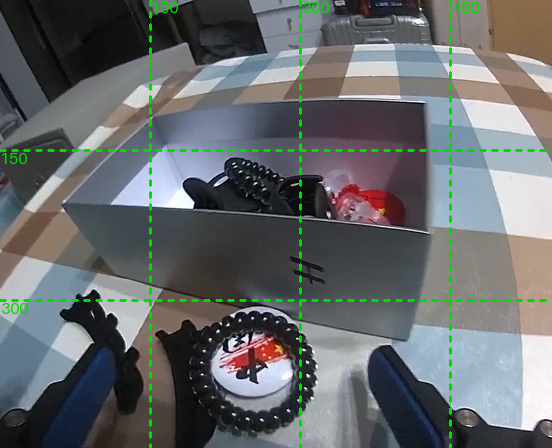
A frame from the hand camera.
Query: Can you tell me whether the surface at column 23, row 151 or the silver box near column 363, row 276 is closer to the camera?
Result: silver box near column 363, row 276
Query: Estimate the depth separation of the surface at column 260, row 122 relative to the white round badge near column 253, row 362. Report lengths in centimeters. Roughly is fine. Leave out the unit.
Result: 6
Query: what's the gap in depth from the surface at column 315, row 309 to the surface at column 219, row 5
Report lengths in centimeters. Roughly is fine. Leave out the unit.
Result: 166
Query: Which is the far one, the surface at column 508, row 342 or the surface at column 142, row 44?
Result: surface at column 142, row 44
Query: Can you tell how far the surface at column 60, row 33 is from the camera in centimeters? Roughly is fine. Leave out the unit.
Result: 170
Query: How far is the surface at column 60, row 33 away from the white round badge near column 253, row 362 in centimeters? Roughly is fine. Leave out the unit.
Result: 261
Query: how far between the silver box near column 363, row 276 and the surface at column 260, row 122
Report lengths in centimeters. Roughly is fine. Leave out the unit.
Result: 12
